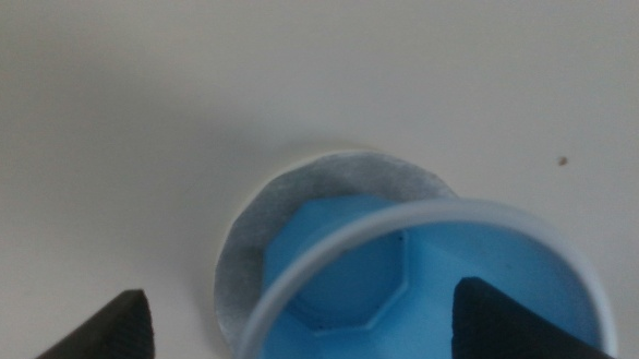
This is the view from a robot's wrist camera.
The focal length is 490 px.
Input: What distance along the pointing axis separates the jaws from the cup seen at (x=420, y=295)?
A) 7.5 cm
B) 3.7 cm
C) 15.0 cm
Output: B
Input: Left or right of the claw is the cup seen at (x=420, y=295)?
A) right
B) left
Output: A
